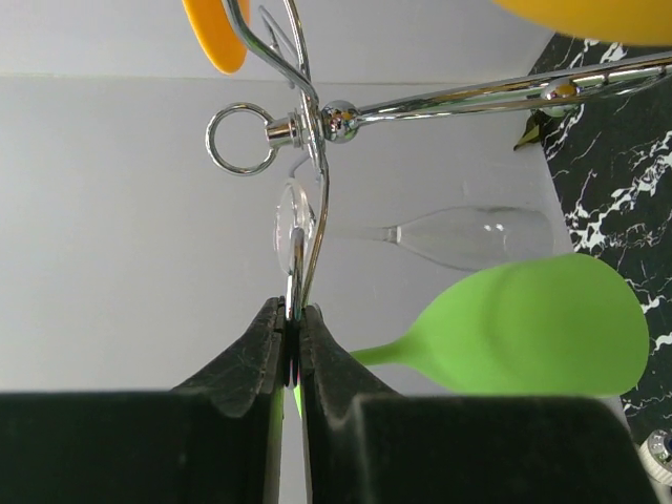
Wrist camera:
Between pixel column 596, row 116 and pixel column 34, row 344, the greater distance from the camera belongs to pixel column 596, row 116.
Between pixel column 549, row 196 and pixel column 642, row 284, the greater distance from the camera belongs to pixel column 549, row 196.
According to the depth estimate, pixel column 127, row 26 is 49.6 cm from the camera.
